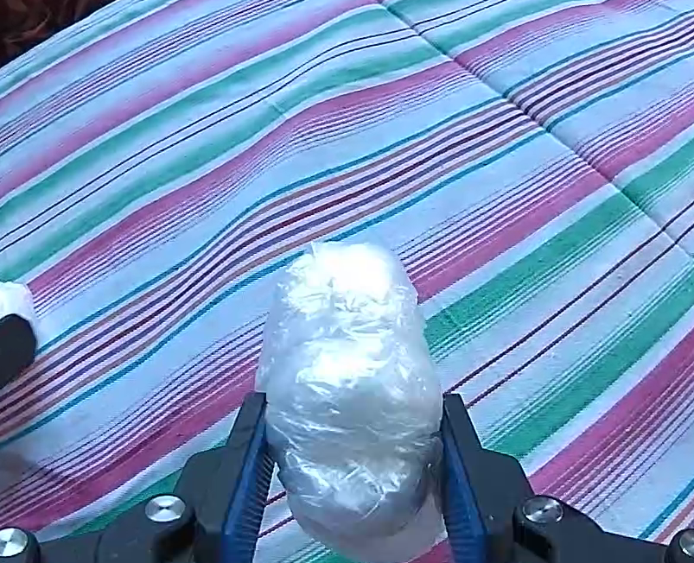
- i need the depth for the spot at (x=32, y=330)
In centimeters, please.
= 16.6
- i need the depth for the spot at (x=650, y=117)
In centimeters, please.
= 22.6
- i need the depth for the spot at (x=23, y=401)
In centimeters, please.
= 17.8
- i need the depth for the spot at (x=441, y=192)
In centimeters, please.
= 21.1
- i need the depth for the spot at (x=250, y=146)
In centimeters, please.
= 23.5
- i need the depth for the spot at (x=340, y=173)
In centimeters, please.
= 22.0
